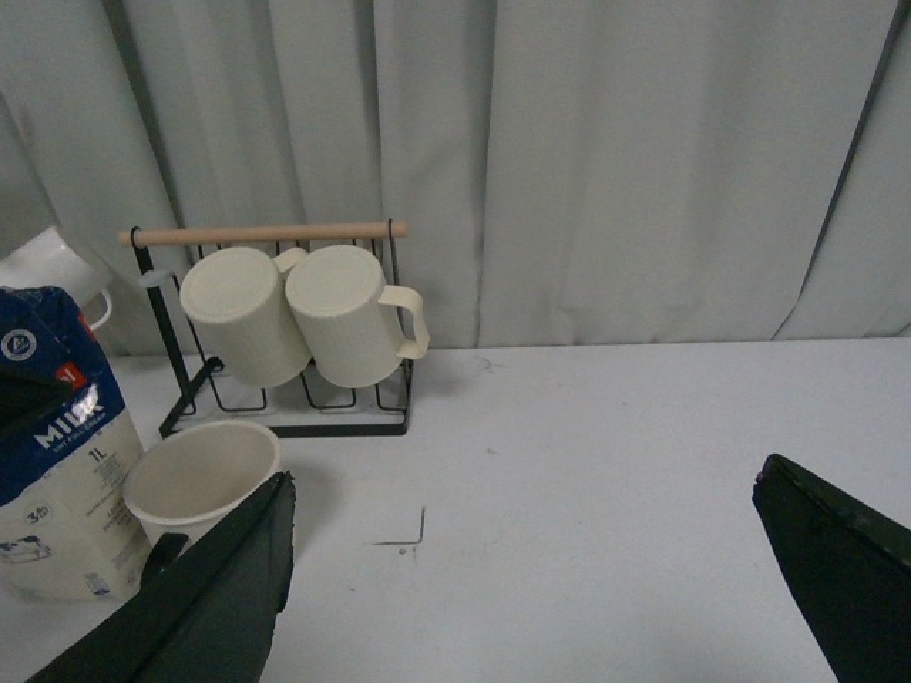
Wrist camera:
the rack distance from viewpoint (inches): 21
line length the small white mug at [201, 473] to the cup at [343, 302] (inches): 6
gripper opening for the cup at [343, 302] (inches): 3
